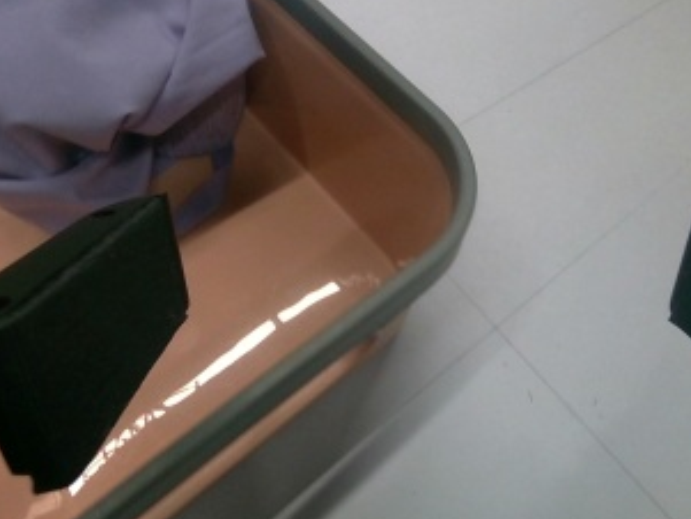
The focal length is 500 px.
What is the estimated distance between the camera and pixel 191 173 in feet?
0.77

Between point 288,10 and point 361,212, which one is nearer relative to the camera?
point 288,10

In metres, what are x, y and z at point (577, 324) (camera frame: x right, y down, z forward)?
(0.101, 0.029, 0.207)

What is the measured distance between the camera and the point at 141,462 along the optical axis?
0.18m

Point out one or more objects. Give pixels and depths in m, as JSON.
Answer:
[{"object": "white table", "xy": [598, 214], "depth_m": 0.233}]

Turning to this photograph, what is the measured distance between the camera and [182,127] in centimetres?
22.3

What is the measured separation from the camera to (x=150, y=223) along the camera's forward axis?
3.13 inches

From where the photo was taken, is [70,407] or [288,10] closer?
[70,407]

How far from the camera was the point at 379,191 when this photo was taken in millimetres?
192

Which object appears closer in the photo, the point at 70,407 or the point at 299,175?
the point at 70,407

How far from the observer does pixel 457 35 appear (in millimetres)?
290

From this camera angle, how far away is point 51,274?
0.07m

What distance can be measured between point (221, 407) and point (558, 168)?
0.21 m

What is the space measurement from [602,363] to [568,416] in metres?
0.03

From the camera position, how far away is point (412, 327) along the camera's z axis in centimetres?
20.8

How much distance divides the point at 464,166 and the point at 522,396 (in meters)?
0.11

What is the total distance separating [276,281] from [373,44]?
157 millimetres

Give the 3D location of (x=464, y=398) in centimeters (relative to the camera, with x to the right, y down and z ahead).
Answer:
(4.8, 5.5, 19.3)
